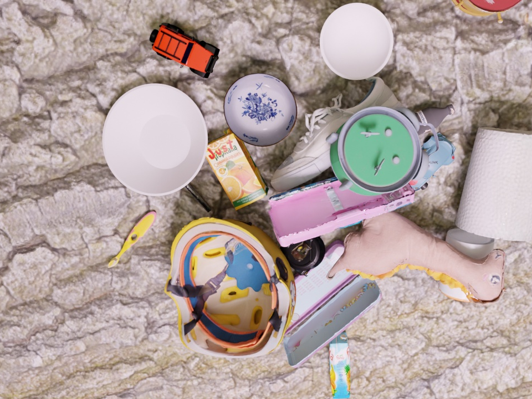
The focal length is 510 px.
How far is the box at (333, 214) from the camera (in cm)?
79.3
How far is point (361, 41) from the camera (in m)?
0.761
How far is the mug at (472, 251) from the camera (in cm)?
87.9
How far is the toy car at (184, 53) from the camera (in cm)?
77.5
